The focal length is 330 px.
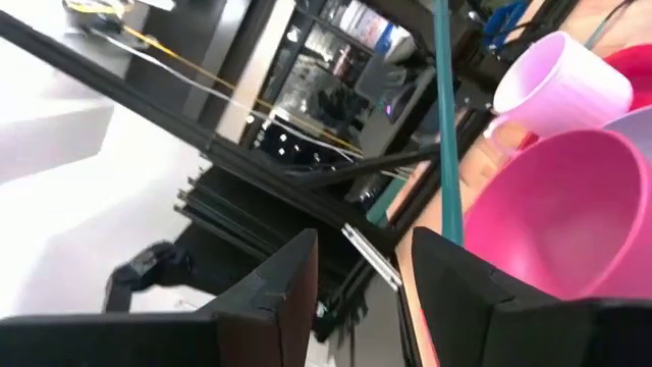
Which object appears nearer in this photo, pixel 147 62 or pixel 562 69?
pixel 562 69

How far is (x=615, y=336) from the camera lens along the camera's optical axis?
0.036 meters

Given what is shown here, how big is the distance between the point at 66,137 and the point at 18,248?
37.82 inches

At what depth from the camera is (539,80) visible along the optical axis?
1.119 feet

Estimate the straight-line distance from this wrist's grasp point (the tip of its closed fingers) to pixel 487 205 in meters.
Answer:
0.232

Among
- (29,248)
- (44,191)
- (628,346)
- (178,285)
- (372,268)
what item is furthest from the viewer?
(44,191)

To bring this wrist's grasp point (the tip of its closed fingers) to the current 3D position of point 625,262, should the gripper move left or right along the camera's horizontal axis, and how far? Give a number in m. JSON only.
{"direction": "right", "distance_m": 0.133}

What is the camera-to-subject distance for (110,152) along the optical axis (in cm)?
299.6

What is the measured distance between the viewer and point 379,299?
0.606 metres

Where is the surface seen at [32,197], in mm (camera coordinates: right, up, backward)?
(-2335, -105, -2537)

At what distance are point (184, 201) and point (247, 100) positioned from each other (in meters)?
1.450

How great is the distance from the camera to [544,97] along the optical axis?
0.968ft

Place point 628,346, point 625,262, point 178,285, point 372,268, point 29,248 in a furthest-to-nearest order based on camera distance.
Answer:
point 29,248
point 372,268
point 178,285
point 625,262
point 628,346

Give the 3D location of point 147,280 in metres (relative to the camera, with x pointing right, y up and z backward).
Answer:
(-0.300, -0.158, -0.531)

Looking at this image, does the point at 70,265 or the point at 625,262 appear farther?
the point at 70,265

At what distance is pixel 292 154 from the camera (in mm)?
3725

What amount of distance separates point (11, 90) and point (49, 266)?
1.297 metres

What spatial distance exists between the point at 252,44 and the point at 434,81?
305.1 cm

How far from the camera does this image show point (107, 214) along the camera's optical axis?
274.4cm

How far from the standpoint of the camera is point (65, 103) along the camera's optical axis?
2665mm

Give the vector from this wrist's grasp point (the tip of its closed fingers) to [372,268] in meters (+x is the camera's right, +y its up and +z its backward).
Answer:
(0.074, -0.158, -0.576)

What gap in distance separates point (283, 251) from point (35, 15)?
2.946m

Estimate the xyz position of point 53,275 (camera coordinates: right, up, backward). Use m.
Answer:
(-2.005, -0.662, -2.346)

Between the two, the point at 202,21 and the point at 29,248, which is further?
the point at 202,21

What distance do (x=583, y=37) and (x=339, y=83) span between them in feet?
10.254

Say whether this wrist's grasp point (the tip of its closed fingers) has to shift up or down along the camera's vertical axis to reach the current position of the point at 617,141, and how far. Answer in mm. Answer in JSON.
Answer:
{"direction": "up", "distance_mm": 44}

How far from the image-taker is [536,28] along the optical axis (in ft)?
1.808
